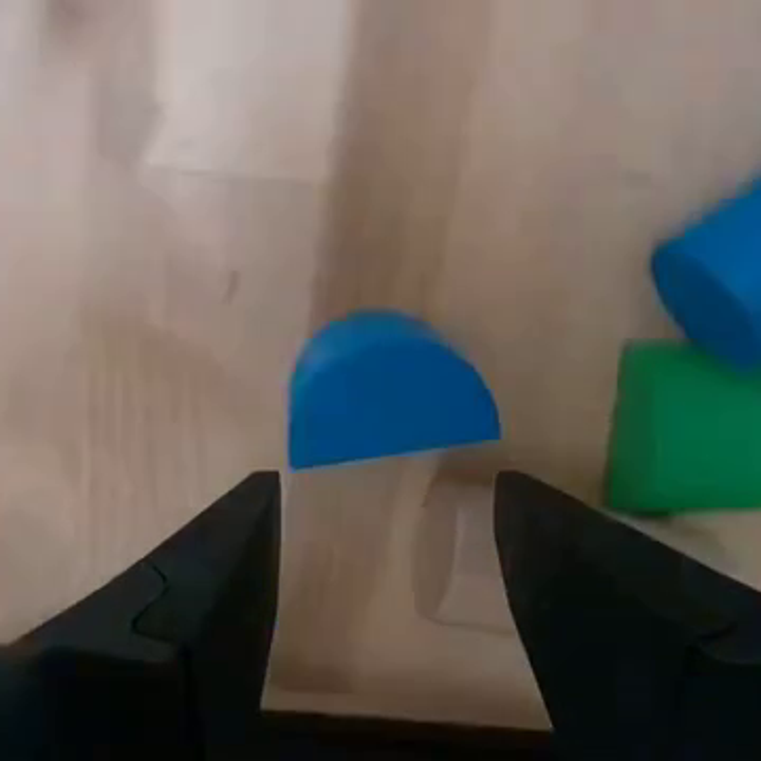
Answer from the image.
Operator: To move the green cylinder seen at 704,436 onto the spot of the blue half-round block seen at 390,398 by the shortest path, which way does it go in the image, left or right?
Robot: left
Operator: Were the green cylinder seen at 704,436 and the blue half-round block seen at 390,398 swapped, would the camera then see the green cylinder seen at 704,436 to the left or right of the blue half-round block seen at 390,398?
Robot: left
